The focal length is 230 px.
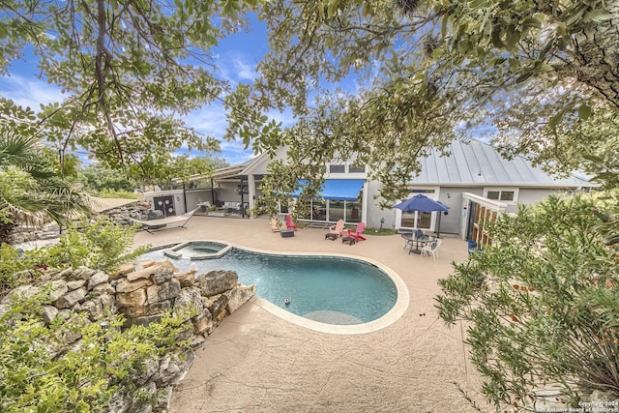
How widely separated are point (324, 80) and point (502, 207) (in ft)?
38.4

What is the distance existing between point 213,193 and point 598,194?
34111mm

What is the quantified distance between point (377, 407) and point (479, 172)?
62.7 feet

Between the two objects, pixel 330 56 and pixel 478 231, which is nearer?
pixel 330 56

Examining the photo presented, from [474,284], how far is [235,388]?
223 inches

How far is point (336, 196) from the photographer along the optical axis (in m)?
18.3

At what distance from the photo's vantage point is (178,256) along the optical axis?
14906mm

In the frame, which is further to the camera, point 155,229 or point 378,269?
point 155,229

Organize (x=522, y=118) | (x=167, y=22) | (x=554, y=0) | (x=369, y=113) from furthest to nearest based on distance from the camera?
1. (x=522, y=118)
2. (x=167, y=22)
3. (x=369, y=113)
4. (x=554, y=0)

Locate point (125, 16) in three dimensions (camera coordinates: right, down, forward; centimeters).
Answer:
(-356, -366, 436)

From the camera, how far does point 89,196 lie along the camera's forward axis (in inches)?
291

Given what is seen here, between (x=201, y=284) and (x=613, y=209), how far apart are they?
9440mm

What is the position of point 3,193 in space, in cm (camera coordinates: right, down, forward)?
(-462, -19, 340)

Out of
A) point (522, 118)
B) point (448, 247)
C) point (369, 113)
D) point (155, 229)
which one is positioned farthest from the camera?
point (155, 229)

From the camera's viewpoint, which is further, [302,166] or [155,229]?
[155,229]

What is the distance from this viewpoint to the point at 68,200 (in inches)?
254

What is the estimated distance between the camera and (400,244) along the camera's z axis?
16453mm

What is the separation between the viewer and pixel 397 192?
230 inches

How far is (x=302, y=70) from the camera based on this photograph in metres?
4.44

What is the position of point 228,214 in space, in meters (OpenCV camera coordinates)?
(-9.97, 0.96, 27.84)

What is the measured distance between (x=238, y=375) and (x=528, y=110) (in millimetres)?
10329

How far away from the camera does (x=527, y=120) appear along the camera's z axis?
632 centimetres

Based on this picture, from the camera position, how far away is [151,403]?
15.5 feet
